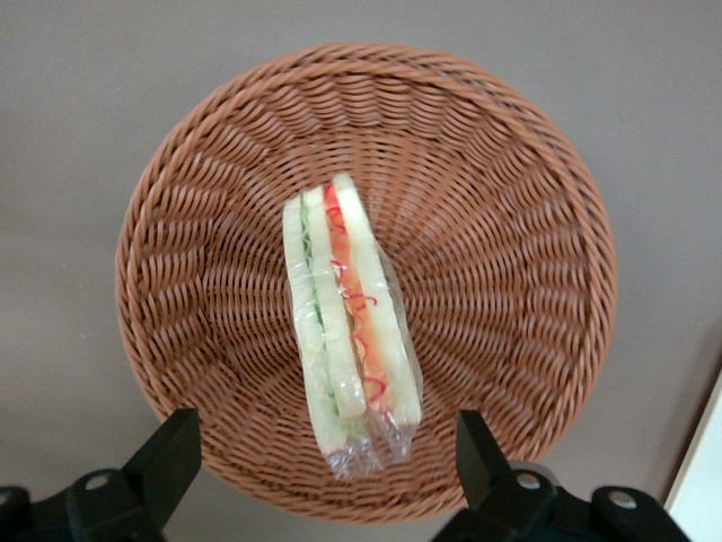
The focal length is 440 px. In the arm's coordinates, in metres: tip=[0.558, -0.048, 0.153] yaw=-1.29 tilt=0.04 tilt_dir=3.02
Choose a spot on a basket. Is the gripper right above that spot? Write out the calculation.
Basket: pixel (490, 223)
Going straight down, the gripper lands at: (338, 375)
Gap right in the image: about 0.093 m
Gap up in the image: about 0.060 m
Image right, in the arm's axes = (cos(yaw), sin(yaw)) = (cos(-1.29), sin(-1.29)) = (0.277, -0.961)
Image up, in the arm's axes = (-sin(yaw), cos(yaw)) = (0.961, 0.277)
Move = gap right * image right + gap up * image up = 0.093 * (0.277, -0.961) + 0.060 * (0.961, 0.277) = (0.083, -0.073) m
Target = tip + move = (0.558, -0.048) + (0.083, -0.073) = (0.641, -0.121) m
Length of the move = sqrt(0.083^2 + (-0.073)^2) = 0.111 m
Lined up (within 0.02 m)? 0.111 >= 0.02, so no
